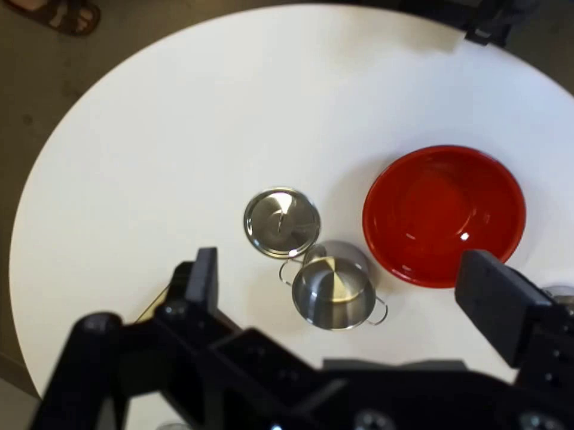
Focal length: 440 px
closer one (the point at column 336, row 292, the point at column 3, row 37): The point at column 336, row 292.
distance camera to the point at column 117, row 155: 0.576 metres.
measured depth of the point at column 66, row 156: 0.588 metres.
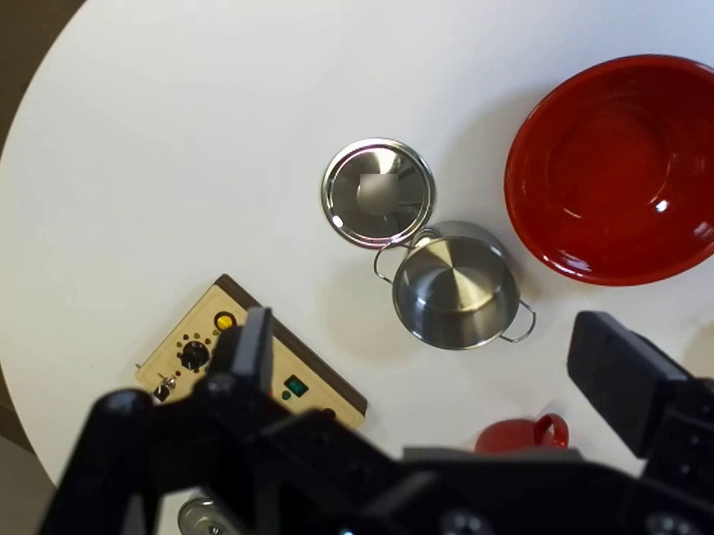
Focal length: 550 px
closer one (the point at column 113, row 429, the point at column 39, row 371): The point at column 113, row 429.
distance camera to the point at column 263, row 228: 0.509 metres.
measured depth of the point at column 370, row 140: 0.466 metres.
